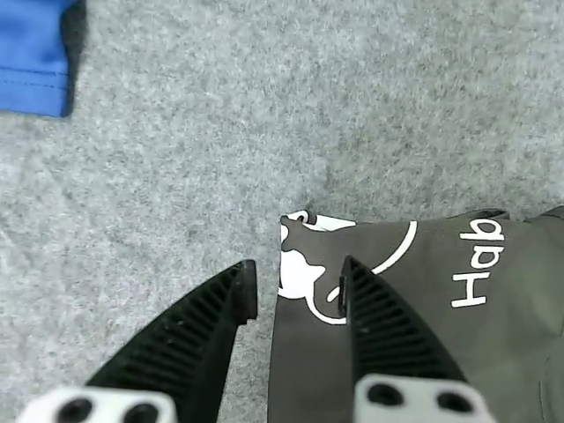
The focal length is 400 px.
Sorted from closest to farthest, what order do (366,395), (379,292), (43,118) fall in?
(366,395)
(379,292)
(43,118)

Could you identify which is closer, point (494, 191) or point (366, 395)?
point (366, 395)

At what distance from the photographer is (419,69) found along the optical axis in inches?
7.55

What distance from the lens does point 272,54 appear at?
18.4 cm

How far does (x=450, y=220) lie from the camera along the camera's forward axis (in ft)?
0.648

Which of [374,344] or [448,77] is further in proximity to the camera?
[448,77]

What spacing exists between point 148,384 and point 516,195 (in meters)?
0.203

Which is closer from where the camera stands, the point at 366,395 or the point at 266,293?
the point at 366,395

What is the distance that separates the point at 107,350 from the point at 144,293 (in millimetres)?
35

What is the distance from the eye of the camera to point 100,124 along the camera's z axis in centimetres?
18.2

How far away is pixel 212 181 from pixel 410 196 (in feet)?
0.323

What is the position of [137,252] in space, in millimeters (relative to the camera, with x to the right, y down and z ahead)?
(-65, 22, 193)

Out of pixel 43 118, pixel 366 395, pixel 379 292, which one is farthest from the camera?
pixel 43 118

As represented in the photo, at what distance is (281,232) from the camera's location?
0.191 metres

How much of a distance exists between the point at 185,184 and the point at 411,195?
11.2 centimetres

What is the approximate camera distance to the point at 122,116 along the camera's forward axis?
0.597 feet

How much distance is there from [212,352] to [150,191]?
11.4 centimetres

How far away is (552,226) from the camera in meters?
0.199

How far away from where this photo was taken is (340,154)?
195 mm

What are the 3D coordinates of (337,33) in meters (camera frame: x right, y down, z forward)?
(0.030, -0.079, 0.185)

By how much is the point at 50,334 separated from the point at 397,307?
0.561 ft

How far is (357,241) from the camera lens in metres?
0.188

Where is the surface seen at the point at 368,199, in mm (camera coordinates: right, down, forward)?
(48, -4, 200)
